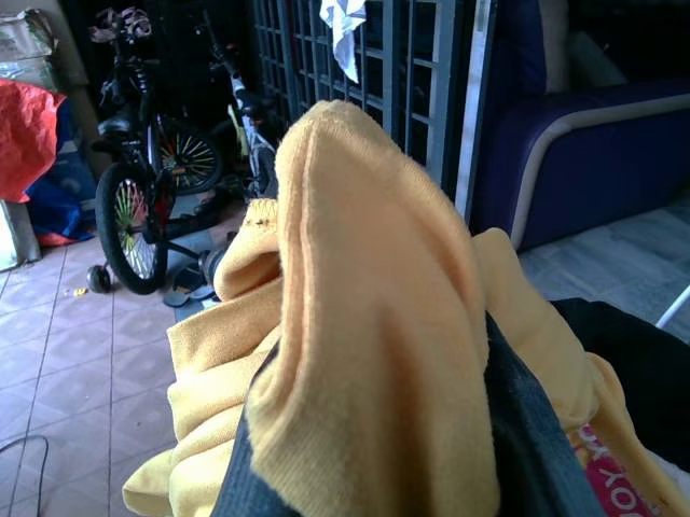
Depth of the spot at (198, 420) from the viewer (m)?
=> The spot at (198, 420) sits about 0.106 m away.
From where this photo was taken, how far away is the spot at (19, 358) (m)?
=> It's about 1.230 m away.
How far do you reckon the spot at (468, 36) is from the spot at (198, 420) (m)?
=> Roughly 1.121 m in a straight line.
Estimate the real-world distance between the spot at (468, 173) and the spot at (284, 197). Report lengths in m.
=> About 1.169 m apart.
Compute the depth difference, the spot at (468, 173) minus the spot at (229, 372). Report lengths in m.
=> Something like 1.060 m.
